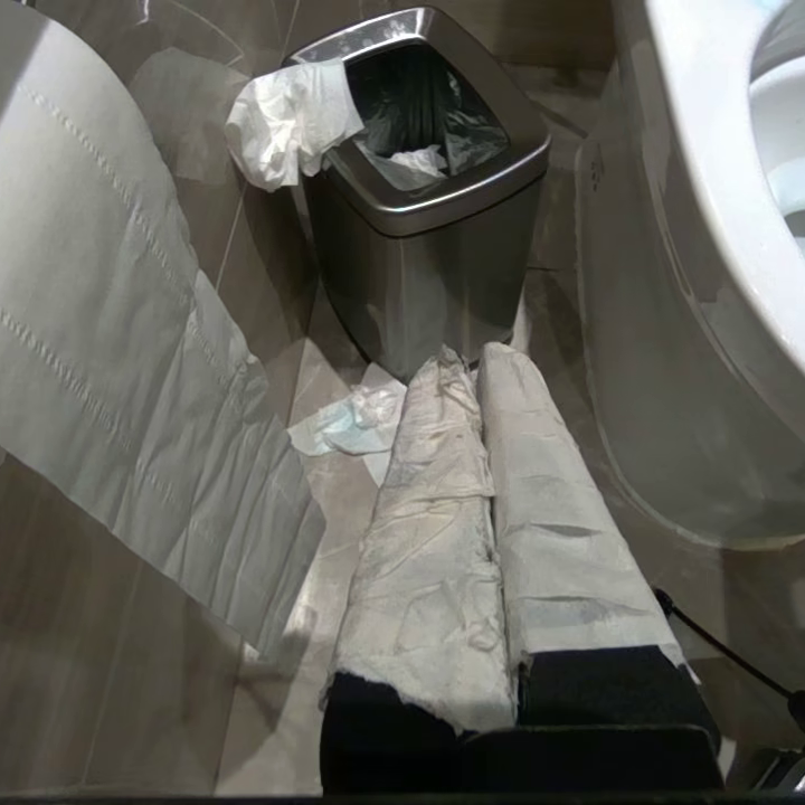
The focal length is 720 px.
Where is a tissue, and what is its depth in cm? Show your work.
Pixel: (292, 113)
Endpoints: (229, 147), (354, 105)
Size in the image = √((354 - 229)² + (147 - 105)²) = 132 px
Actual size ≈ 10.5 cm
Depth = focal length · actual size / size in the image = 720 · 10.5 / 132 = 57.3 cm
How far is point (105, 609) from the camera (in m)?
0.427
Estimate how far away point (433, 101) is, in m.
0.705
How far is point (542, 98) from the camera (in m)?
1.048
